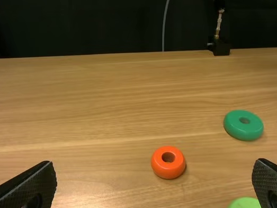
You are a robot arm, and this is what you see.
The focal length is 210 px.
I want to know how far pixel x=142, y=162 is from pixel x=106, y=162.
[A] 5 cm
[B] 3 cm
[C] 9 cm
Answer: [A] 5 cm
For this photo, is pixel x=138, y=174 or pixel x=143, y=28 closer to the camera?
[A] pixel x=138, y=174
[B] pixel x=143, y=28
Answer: [A] pixel x=138, y=174
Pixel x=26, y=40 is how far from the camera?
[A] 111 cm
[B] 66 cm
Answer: [B] 66 cm
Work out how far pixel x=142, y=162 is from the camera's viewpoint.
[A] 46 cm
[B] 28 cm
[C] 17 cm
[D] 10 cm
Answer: [B] 28 cm
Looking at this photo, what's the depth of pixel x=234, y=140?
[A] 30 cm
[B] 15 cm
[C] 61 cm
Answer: [A] 30 cm
